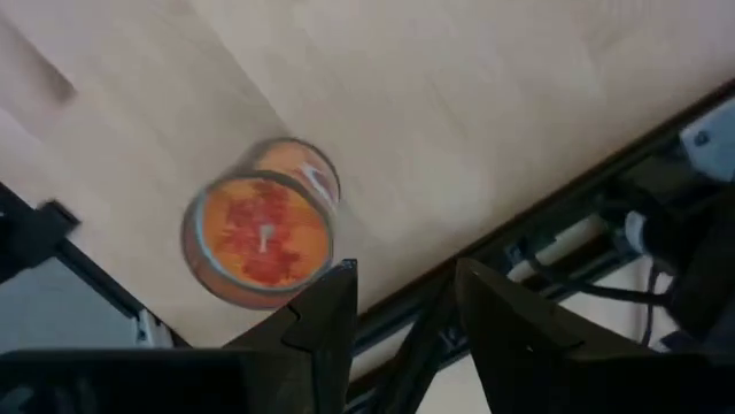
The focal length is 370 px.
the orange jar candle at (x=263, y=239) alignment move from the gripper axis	Left 7 cm and down 3 cm.
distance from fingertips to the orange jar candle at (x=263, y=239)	11 cm.
